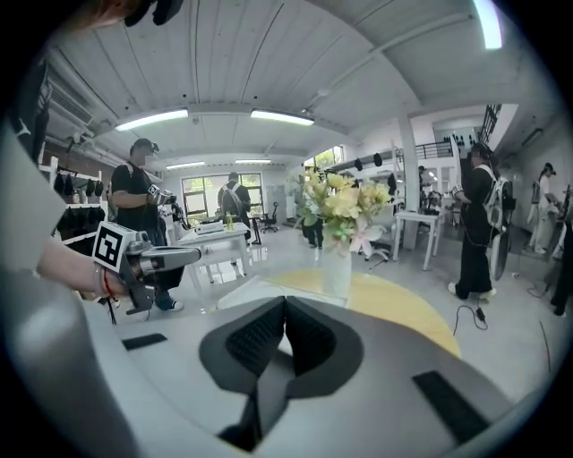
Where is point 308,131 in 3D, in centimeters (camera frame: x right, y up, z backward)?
(56.1, 284.3, -336.2)

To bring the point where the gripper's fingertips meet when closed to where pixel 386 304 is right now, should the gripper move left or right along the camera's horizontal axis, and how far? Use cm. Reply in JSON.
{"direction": "right", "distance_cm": 28.9}

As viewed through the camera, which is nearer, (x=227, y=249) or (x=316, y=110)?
(x=227, y=249)

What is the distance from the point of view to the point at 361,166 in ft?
8.364

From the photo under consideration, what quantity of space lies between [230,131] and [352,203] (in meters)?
3.958

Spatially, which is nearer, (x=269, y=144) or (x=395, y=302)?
(x=395, y=302)

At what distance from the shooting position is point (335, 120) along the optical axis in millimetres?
2761

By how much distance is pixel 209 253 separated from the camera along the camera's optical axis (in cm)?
131.8

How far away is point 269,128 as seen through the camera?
3.001 meters

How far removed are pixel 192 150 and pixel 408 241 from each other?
6.168 m

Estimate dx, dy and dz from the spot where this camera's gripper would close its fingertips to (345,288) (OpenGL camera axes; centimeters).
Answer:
(14.9, -9.4, -20.6)

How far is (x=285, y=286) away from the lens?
0.335m

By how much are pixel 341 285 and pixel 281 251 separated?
109.00 inches

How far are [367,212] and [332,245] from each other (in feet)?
0.338

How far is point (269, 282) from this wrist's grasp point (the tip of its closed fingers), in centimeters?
27.3

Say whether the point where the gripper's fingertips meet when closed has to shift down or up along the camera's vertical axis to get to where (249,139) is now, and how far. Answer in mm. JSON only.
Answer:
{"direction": "up", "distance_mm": 2744}

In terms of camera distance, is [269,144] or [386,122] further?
[269,144]

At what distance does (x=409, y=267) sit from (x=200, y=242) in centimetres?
280.0

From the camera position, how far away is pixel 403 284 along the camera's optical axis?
4.513 feet

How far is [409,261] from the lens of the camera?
5.997 feet

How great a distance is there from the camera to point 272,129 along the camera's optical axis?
10.061ft

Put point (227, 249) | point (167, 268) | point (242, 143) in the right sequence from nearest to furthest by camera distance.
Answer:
point (167, 268), point (227, 249), point (242, 143)

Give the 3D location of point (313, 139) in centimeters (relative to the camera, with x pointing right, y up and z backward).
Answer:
(80.2, 295.5, -383.4)

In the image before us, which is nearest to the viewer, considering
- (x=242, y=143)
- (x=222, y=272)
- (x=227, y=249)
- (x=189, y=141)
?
(x=227, y=249)

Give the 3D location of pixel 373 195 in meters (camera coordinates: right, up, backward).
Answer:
(0.181, 0.075, -0.255)

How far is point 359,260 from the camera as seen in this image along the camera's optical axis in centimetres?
211.1

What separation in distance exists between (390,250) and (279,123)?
3793 mm
